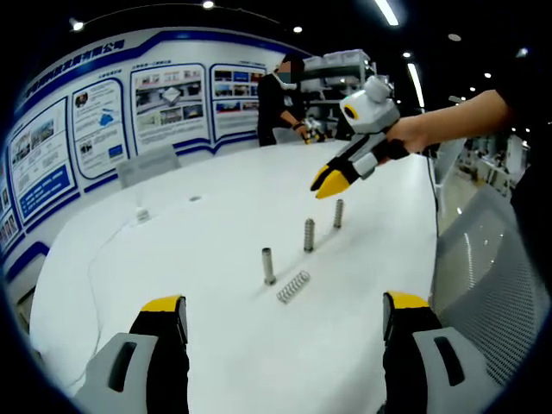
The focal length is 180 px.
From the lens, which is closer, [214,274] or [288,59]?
[214,274]

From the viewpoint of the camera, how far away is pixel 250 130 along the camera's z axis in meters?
2.482

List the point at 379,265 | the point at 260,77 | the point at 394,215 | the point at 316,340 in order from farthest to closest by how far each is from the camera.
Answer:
the point at 260,77 → the point at 394,215 → the point at 379,265 → the point at 316,340

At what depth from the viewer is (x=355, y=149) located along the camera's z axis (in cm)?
26.2

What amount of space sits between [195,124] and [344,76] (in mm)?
2363

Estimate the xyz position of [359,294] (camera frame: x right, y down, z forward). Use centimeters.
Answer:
(10.3, 11.0, 20.8)

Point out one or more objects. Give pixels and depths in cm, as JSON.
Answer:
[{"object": "loose spring", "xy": [293, 287], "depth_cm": 22.5}, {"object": "bare pin", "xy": [268, 266], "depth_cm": 22.1}]

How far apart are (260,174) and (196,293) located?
53.6 centimetres

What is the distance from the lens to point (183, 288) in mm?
226

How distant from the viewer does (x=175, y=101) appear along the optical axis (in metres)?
1.573

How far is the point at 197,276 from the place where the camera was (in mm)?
249

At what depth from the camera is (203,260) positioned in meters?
0.281

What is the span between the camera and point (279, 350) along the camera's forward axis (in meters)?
0.153

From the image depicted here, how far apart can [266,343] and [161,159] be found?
3.804 feet

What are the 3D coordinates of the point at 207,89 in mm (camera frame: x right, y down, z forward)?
(-924, -1534, 1781)

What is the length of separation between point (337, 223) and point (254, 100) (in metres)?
2.629

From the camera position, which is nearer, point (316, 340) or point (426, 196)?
point (316, 340)

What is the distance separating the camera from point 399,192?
489 millimetres
